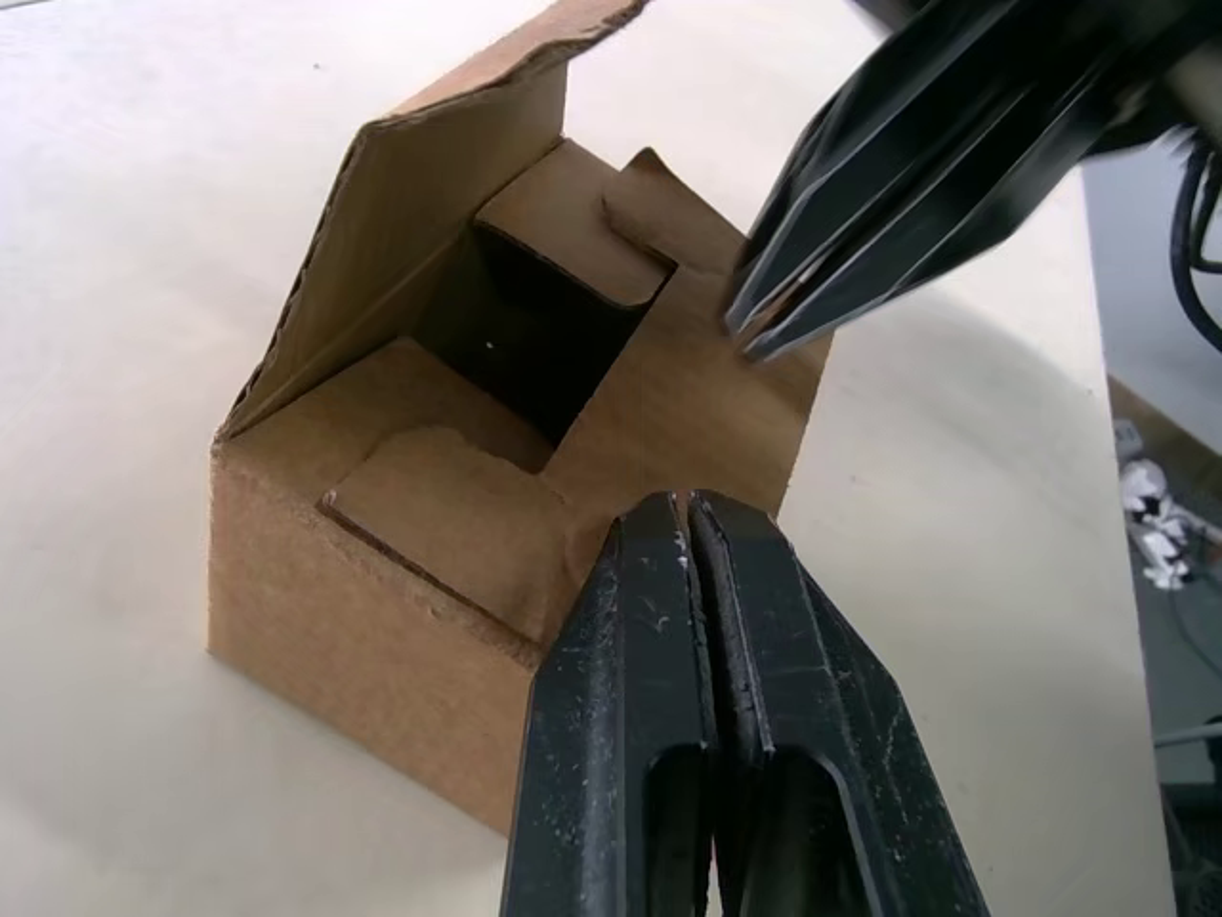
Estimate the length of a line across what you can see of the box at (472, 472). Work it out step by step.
True span ≈ 12.1 cm
Opposite edges: (321, 716), (663, 167)
Apparent span = √((663 - 321)² + (716 - 167)²) = 647 px
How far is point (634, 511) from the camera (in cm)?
8.8
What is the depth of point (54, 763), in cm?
10.3
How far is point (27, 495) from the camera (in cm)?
12.2
